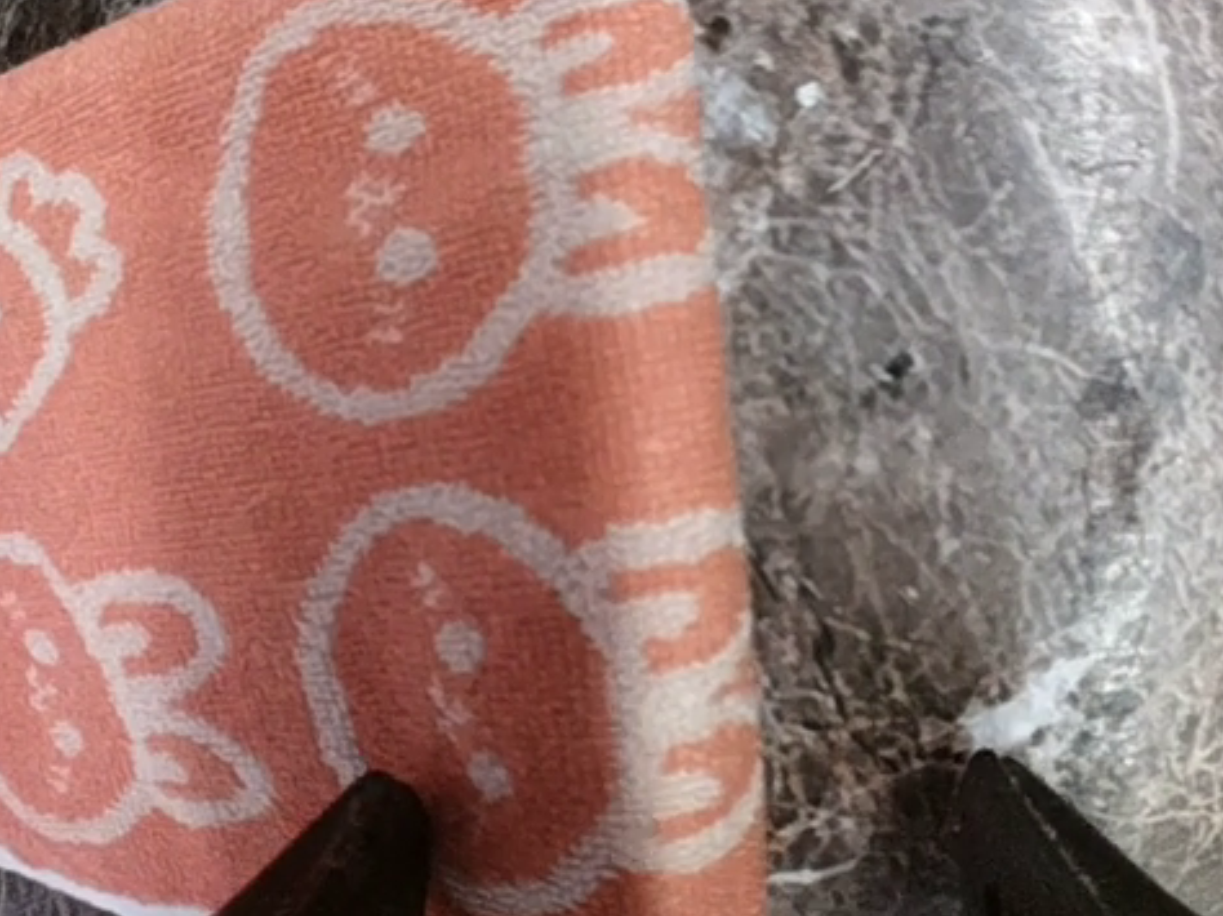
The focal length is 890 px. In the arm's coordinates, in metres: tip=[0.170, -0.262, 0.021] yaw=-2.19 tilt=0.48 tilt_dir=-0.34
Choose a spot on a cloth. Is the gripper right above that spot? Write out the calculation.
Cloth: pixel (300, 465)
Spot straight below the gripper: (693, 816)
Offset right in the picture ≈ -0.041 m
Offset up in the picture ≈ 0.042 m
Picture right, in the arm's axes = (cos(yaw), sin(yaw)) = (cos(-2.19), sin(-2.19)) = (-0.580, -0.814)
Picture up, in the arm's axes = (-sin(yaw), cos(yaw)) = (0.814, -0.580)
Move = offset right × picture right + offset up × picture up = -0.041 × (-0.580, -0.814) + 0.042 × (0.814, -0.580) = (0.058, 0.009) m
Target = tip + move = (0.170, -0.262) + (0.058, 0.009) = (0.228, -0.253) m
Distance to move = √(0.058² + 0.009²) = 0.059 m
Lined up (within 0.02 m)? 0.059 ≥ 0.02, so no
